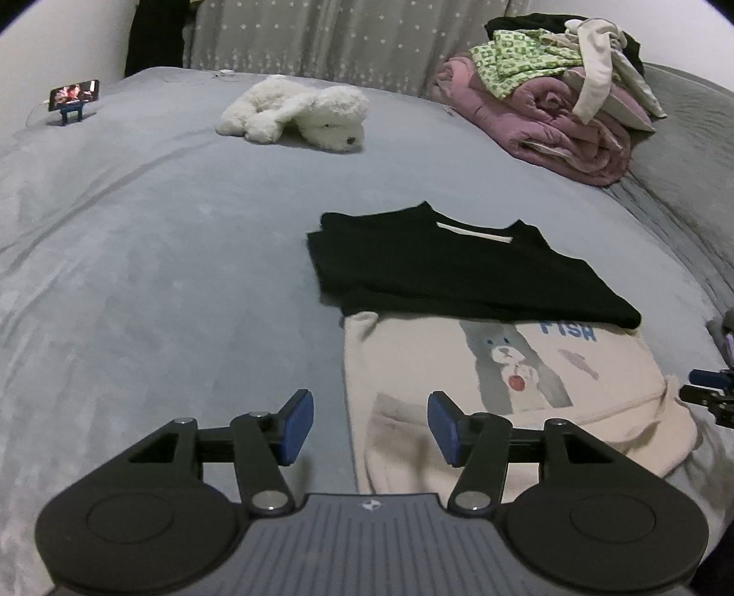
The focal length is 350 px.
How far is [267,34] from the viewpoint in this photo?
1697 mm

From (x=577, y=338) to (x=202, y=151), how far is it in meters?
0.555

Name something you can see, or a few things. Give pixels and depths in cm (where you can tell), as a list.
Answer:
- stand (71, 109)
- grey curtain (321, 33): 172.5 cm
- cream shirt (483, 404)
- white plush dog (298, 112): 49.3 cm
- folded black shirt (460, 270): 31.9 cm
- pink quilt (561, 99): 80.1 cm

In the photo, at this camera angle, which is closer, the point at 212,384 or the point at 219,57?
the point at 212,384

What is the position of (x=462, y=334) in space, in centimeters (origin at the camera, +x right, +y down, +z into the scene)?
(7.8, 2.9, 27.1)

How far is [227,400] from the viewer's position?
0.187 meters

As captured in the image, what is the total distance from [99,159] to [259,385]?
49.4 centimetres

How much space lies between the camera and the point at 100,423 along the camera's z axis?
149 millimetres

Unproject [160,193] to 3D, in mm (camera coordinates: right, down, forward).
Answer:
(-241, -125, 338)

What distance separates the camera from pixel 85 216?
0.282m

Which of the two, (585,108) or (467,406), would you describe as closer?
(467,406)

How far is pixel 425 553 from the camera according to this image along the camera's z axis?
0.044 meters

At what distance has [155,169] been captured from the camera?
1.256ft

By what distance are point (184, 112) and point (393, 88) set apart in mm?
1876

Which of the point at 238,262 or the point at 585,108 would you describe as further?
the point at 585,108

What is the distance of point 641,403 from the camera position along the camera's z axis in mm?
250

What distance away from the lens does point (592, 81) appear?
0.688 metres

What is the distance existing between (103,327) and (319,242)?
19.8 cm
